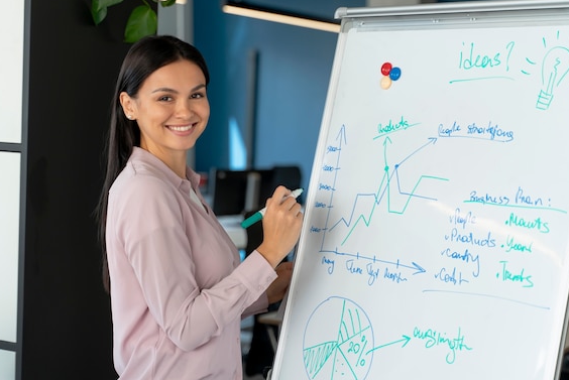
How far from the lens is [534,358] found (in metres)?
1.64

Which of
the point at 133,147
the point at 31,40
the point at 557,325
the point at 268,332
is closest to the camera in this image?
the point at 557,325

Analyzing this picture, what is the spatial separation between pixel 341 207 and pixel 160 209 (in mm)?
464

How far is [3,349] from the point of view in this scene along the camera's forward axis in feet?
8.22

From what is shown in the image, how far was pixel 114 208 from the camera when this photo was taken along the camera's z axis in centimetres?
180

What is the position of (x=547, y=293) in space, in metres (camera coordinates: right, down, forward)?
(0.51, 0.20, 1.65)

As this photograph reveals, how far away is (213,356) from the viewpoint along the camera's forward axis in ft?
6.10

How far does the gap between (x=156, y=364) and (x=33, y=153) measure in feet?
2.86

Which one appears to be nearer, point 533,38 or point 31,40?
point 533,38

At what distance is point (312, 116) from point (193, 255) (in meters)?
6.33

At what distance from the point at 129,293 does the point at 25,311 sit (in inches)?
28.5

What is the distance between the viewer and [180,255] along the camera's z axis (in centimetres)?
174

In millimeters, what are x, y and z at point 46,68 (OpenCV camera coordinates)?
(-678, -349, 2428)

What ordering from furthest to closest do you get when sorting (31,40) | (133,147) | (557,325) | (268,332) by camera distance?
(268,332)
(31,40)
(133,147)
(557,325)

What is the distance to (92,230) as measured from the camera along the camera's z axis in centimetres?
263

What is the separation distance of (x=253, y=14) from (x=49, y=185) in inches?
156

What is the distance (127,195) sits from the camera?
1771 millimetres

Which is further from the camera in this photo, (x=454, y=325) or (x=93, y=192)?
(x=93, y=192)

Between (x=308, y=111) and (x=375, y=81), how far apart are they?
6.15m

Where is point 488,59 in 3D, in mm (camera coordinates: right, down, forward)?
(440, -280, 1830)

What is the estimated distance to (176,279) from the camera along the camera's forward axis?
67.9 inches

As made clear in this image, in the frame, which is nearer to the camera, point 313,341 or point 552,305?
point 552,305

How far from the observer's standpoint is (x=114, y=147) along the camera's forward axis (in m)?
1.97
